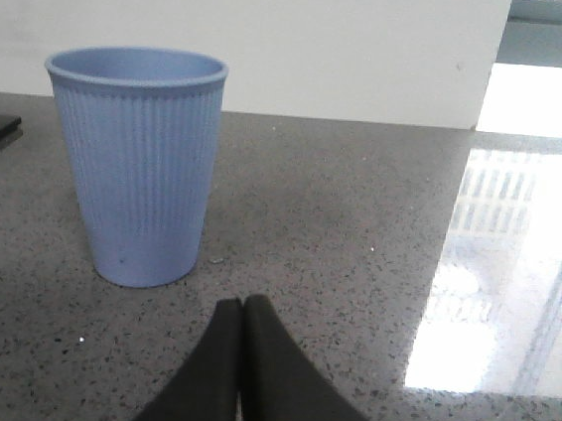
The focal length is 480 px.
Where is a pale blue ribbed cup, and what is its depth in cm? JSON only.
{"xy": [139, 107], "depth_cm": 19.9}
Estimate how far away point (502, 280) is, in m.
0.282
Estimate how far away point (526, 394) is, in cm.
20.6
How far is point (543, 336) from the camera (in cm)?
24.1
